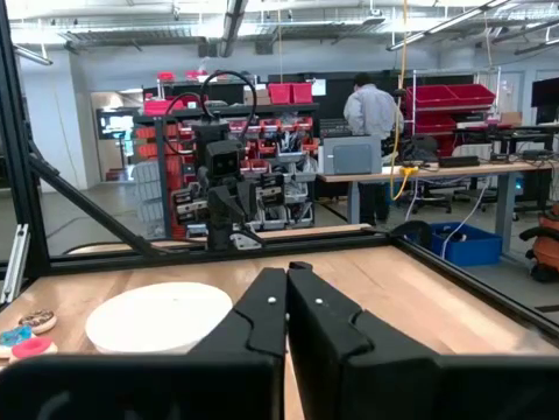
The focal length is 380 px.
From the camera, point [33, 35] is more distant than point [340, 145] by 1.83 metres.
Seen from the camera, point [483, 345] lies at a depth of 0.44 metres.
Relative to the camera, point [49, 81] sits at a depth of 4.34 metres.
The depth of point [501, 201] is 2.73 metres.
